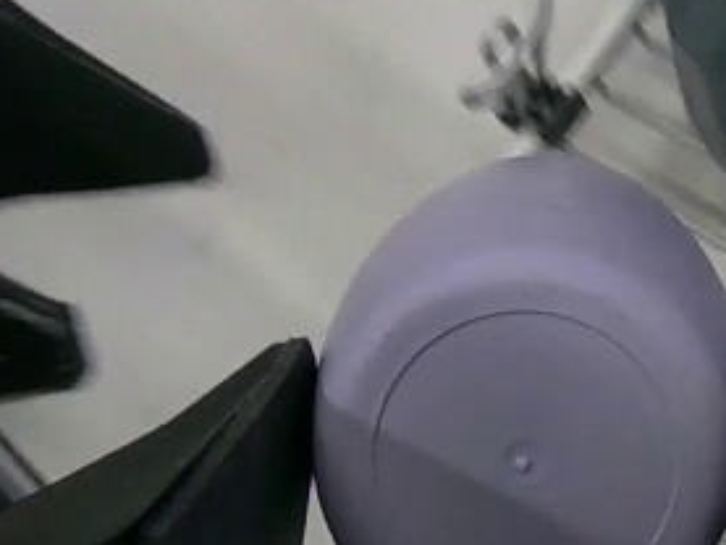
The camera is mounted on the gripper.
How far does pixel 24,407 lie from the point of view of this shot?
0.477 m.
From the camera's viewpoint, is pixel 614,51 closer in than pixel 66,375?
No.
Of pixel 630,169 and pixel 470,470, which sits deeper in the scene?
Pixel 630,169.
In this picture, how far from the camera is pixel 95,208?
0.490 m.
